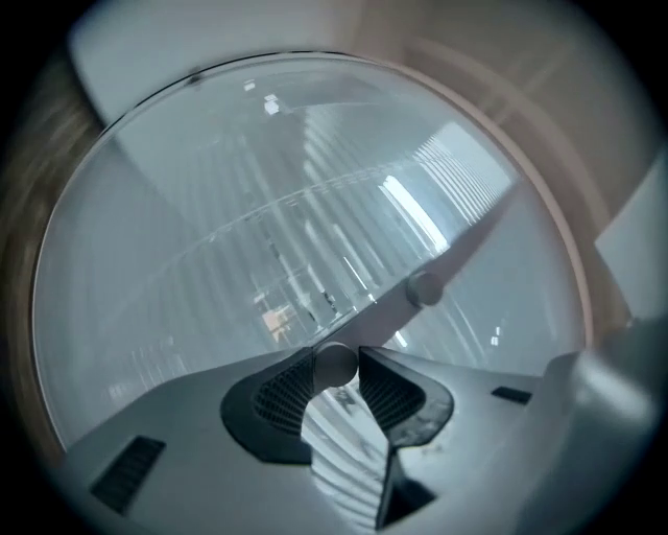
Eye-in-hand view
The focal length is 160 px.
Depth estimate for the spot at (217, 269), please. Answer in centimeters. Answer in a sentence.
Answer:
Along the camera's viewing axis, the spot at (217, 269) is 14 cm out.
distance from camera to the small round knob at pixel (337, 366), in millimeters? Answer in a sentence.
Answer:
The range from the camera to the small round knob at pixel (337, 366) is 97 mm.
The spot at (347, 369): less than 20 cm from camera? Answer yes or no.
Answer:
Yes
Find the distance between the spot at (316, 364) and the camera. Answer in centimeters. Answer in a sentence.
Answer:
Relative to the camera, the spot at (316, 364) sits at a depth of 10 cm.
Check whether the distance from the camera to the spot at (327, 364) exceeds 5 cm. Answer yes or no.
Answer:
Yes
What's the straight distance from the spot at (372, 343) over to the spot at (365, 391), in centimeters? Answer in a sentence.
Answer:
The vector from the spot at (372, 343) to the spot at (365, 391) has a length of 4 cm.
